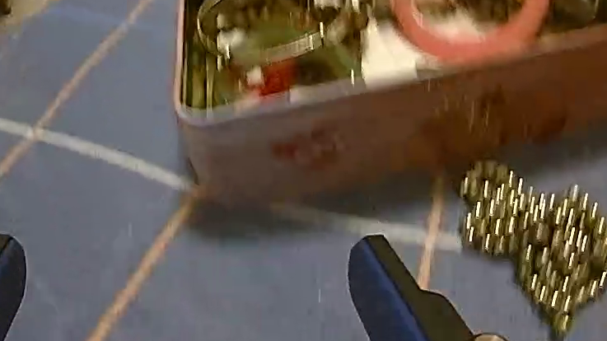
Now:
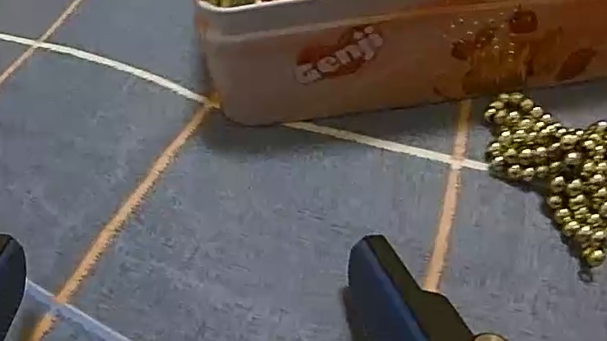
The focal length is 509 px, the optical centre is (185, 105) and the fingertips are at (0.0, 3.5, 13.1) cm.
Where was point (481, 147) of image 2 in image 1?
[455, 221]
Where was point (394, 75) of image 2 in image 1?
[368, 157]
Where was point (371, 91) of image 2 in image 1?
[347, 172]
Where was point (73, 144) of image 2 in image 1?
[71, 236]
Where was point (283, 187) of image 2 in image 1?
[266, 272]
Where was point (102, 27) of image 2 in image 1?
[93, 114]
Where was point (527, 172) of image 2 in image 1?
[499, 245]
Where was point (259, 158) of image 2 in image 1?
[243, 244]
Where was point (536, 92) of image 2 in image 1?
[512, 155]
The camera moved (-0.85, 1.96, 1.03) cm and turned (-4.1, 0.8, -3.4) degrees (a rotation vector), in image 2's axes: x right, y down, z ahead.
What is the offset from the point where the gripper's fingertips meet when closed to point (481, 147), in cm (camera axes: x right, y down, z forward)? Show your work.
In image 1: (455, 221)
Lens distortion: too large to triangulate
Estimated depth ≈ 14.3 cm
Right of the camera ≈ 9.5 cm
Down from the camera ≈ 1.4 cm
From the fingertips = (right, down, depth) − fingertips = (9.5, 1.4, 14.3) − (0.0, 3.5, 13.1) = (9.5, -2.1, 1.2) cm
Would the fingertips close on that exact spot? no
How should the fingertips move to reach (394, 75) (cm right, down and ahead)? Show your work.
In image 1: (368, 157)
Lens distortion: too large to triangulate
Estimated depth ≈ 15.3 cm
Right of the camera ≈ 6.7 cm
Down from the camera ≈ -1.0 cm
From the fingertips = (right, down, depth) − fingertips = (6.7, -1.0, 15.3) − (0.0, 3.5, 13.1) = (6.7, -4.5, 2.2) cm
Would the fingertips close on that exact spot? no
